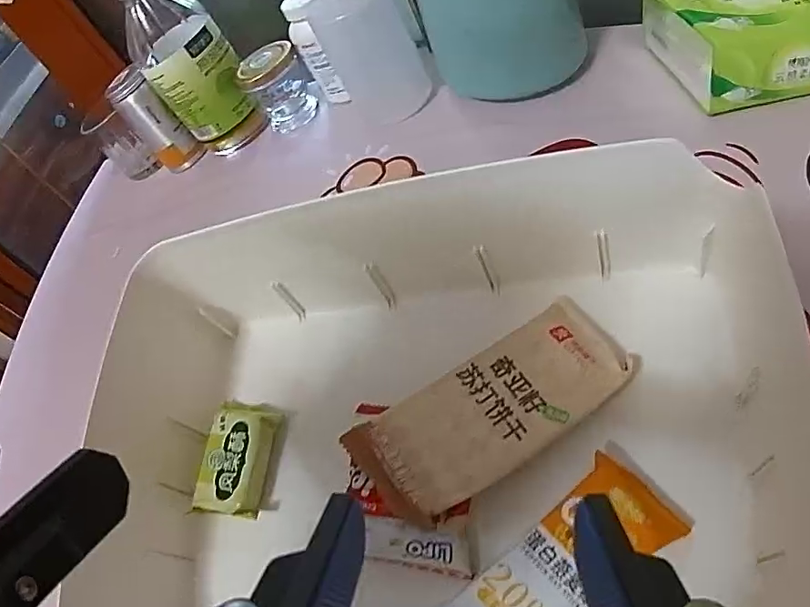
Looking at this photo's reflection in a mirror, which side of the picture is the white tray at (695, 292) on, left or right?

Left

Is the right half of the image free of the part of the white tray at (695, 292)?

No

